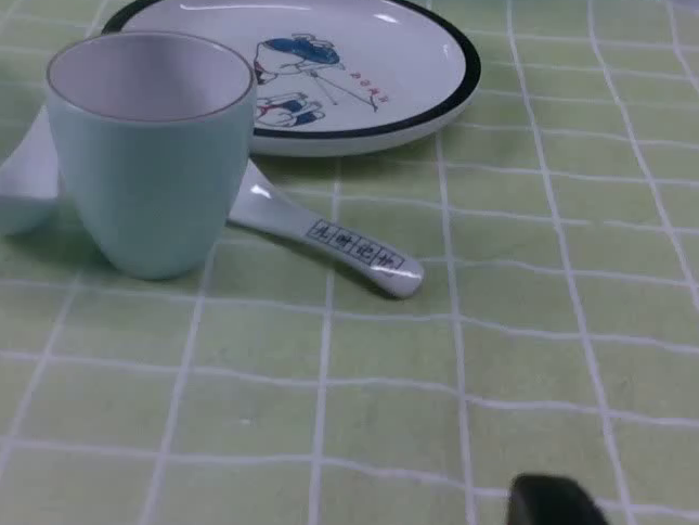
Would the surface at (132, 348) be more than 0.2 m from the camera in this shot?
Yes.
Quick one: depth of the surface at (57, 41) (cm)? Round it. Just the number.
54
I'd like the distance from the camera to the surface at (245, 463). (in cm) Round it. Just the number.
30
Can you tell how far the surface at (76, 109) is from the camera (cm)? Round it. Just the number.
32
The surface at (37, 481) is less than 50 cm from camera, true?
Yes.
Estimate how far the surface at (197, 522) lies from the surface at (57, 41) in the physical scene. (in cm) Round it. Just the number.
35
